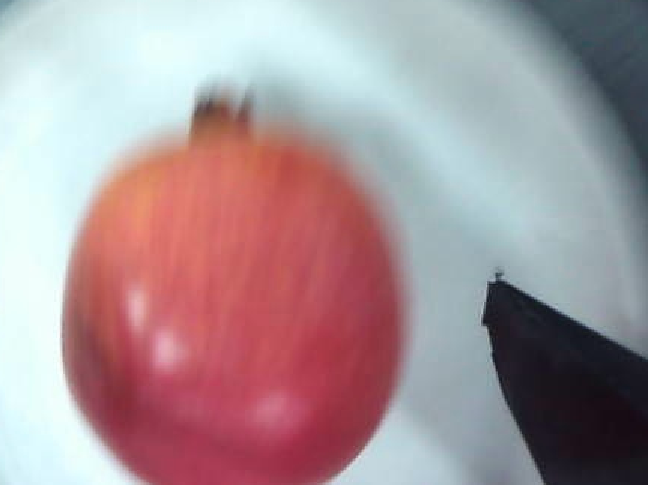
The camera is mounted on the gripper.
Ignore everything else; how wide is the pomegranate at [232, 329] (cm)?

The pomegranate at [232, 329]: about 7.0 centimeters.

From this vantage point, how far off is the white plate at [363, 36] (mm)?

Its depth is about 205 millimeters.

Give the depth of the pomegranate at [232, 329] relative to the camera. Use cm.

Close to 12.3 centimeters.

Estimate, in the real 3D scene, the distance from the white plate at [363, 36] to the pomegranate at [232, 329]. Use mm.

Roughly 112 millimeters.

